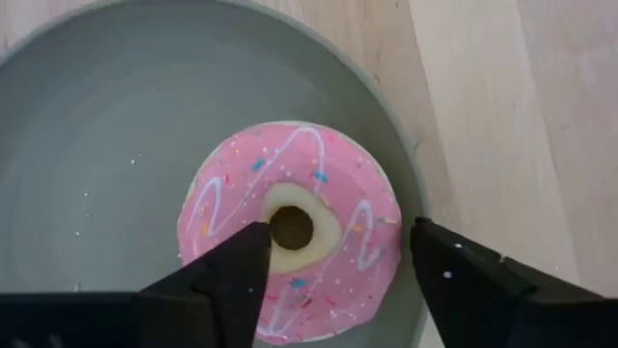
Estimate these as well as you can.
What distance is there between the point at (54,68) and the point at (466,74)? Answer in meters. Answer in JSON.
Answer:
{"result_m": 0.180}
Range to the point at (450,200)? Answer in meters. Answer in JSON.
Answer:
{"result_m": 0.138}
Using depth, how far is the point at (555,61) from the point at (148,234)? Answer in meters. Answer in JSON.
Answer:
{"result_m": 0.197}
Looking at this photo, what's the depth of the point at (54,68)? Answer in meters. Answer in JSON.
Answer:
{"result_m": 0.133}
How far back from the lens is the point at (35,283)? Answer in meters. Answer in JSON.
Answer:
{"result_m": 0.139}
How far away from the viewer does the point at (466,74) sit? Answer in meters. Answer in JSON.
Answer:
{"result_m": 0.139}
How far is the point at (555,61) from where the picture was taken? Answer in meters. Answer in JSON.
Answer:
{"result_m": 0.137}
